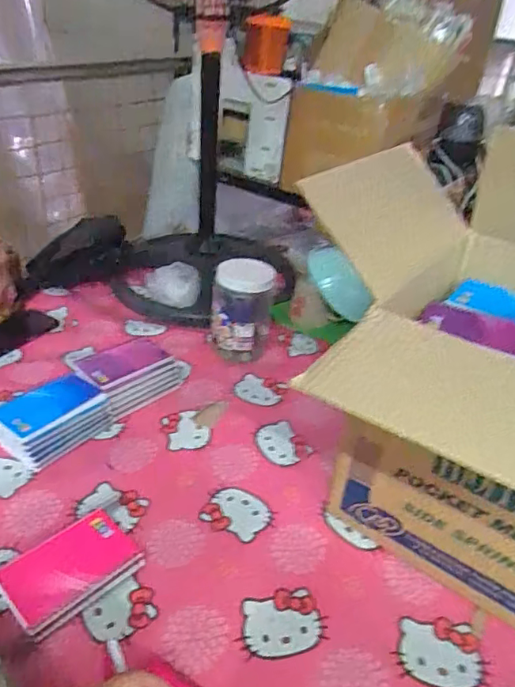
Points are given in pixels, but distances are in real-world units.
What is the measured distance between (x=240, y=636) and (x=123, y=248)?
0.768 metres

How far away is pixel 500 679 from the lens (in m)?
0.511

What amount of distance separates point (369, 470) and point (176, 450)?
276mm

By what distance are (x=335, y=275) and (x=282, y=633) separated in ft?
2.194

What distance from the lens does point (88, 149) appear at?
1.373m

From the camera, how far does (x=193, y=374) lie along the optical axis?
0.863m

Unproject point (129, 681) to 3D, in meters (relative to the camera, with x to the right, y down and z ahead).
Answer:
(-0.093, 0.246, 0.369)

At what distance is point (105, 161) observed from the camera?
142.8 centimetres

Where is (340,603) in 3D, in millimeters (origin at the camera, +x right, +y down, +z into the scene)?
(88, 279, 560)

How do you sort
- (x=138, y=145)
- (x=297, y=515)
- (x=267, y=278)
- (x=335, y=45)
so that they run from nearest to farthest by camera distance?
(x=297, y=515) < (x=267, y=278) < (x=335, y=45) < (x=138, y=145)

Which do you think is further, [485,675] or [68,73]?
[68,73]

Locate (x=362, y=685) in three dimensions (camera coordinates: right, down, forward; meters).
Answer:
(0.099, 0.324, 0.495)

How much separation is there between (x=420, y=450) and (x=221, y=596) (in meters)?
0.258

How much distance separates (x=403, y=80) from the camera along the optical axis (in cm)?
104.9

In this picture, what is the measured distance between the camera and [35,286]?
103.7cm

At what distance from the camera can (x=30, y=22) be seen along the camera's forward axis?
1.716 m

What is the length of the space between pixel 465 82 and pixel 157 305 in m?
1.166

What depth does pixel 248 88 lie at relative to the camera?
120.2 cm

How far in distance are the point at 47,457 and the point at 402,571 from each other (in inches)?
18.10

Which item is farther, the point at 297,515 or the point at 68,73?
the point at 68,73

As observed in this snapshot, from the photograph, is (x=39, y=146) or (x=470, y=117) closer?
(x=39, y=146)

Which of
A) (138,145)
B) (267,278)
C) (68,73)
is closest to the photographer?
(267,278)

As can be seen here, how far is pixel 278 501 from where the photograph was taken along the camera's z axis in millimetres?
671
